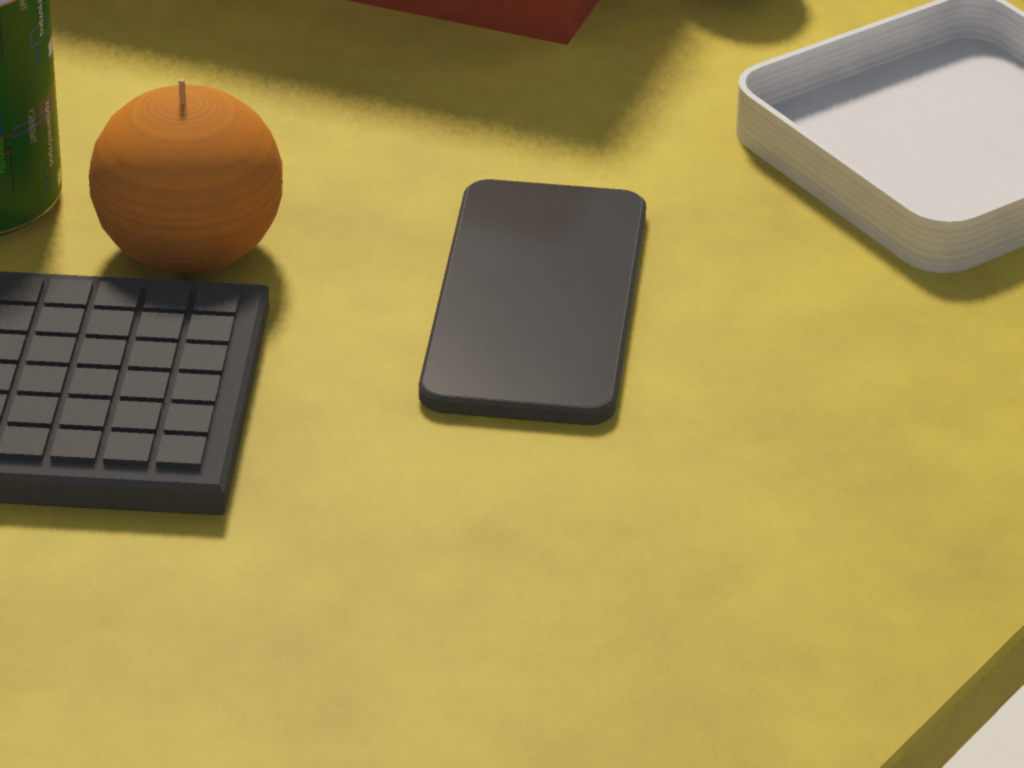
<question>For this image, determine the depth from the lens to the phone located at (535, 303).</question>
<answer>1.3 m</answer>
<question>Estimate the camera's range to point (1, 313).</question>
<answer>1.3 m</answer>
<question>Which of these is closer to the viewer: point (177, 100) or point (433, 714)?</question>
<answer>point (433, 714)</answer>
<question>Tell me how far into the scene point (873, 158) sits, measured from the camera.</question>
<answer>1.4 m</answer>
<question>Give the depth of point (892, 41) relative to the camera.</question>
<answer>1.5 m</answer>
